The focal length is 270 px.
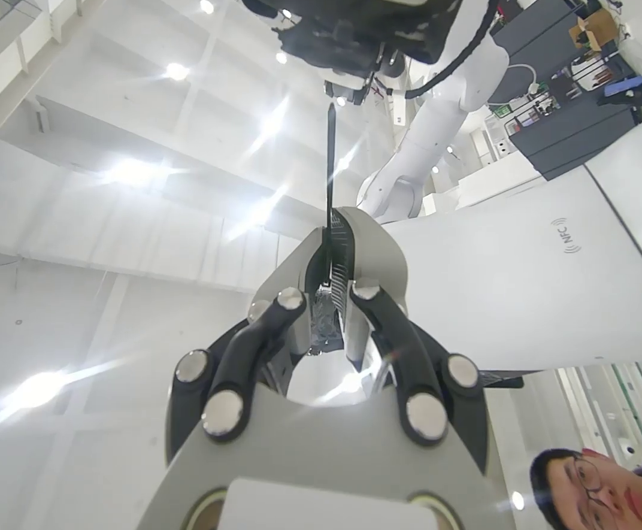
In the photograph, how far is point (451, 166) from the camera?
639.9cm

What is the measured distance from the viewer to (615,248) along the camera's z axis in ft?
0.737

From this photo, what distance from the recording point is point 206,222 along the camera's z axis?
204.83 inches

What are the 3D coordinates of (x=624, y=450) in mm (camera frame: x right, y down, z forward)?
(4570, 2730, 4335)

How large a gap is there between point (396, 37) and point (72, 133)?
21.453 ft

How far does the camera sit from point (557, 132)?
3821mm

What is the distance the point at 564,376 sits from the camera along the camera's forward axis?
4.998 m

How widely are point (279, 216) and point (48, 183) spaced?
3.839m

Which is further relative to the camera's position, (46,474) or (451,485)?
(46,474)

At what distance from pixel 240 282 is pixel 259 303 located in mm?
5584

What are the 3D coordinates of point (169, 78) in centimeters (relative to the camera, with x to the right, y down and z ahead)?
(-309.4, -381.6, 496.8)

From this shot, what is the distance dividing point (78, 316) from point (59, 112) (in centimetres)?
325.5

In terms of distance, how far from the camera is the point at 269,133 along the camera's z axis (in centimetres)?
573.3

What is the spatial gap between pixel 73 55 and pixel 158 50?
4.603ft

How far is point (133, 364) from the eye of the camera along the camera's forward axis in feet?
14.016

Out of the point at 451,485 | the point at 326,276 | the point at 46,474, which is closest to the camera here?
the point at 451,485

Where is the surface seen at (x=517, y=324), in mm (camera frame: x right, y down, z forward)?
(212, 62, 295)

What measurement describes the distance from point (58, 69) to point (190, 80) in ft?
6.637

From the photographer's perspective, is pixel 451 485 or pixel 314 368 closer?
pixel 451 485

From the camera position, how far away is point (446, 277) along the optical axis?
351 mm

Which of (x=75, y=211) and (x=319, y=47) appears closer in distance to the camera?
(x=319, y=47)

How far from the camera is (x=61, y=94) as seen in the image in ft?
13.104

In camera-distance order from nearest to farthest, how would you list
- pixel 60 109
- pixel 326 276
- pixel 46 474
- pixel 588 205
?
pixel 326 276 → pixel 588 205 → pixel 46 474 → pixel 60 109
